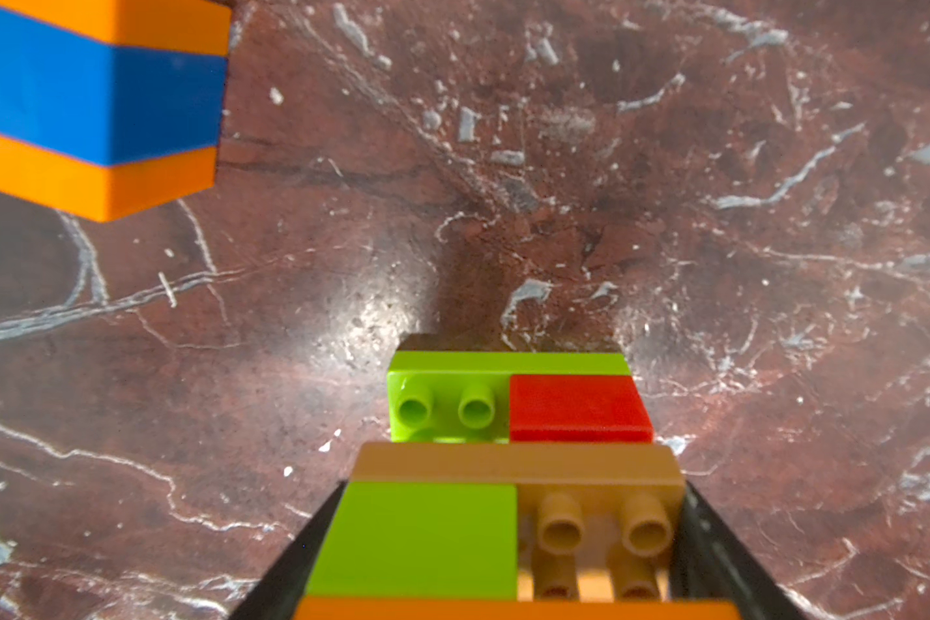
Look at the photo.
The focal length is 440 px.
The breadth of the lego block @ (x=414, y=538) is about 0.018 m.
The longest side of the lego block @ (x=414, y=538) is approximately 0.032 m.
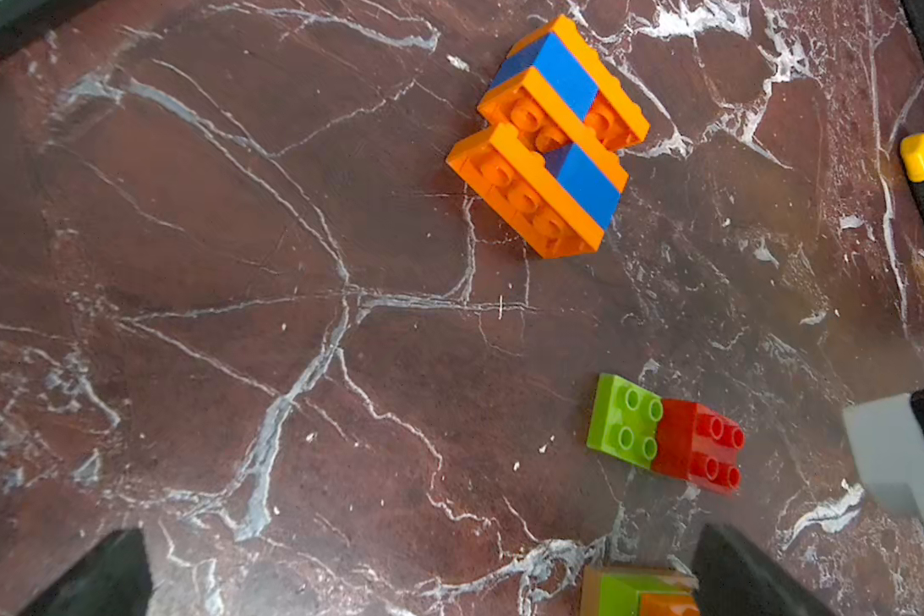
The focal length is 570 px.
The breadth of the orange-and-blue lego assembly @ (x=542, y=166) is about 0.075 m.
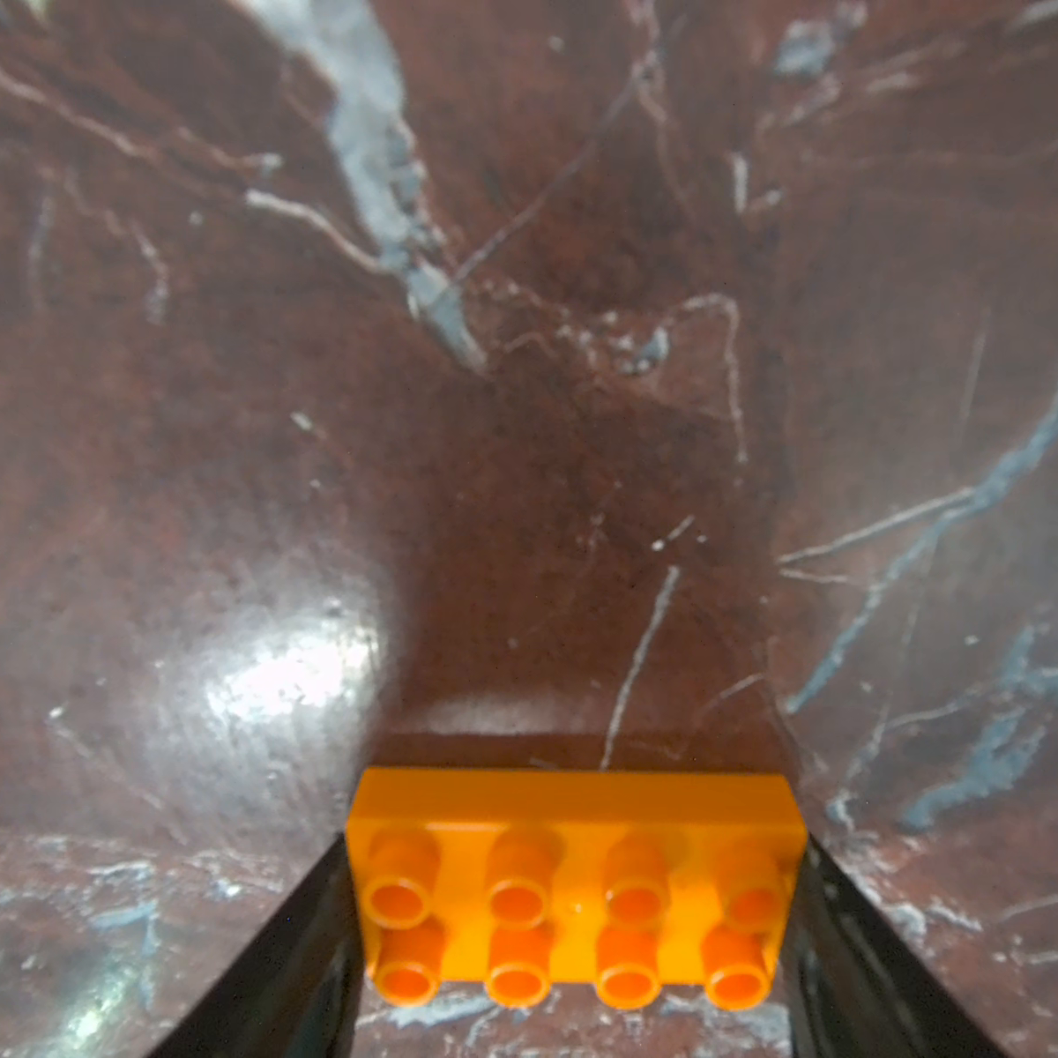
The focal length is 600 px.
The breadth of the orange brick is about 0.030 m.
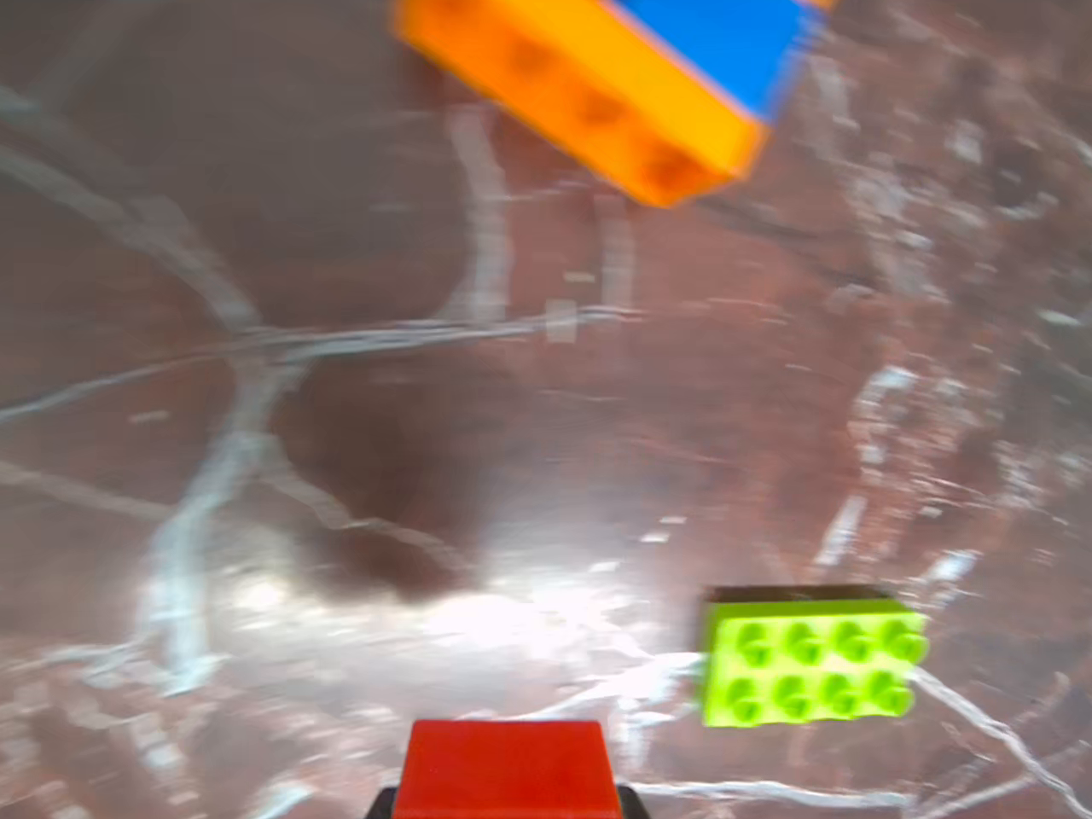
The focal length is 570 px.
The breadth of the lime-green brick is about 0.034 m.
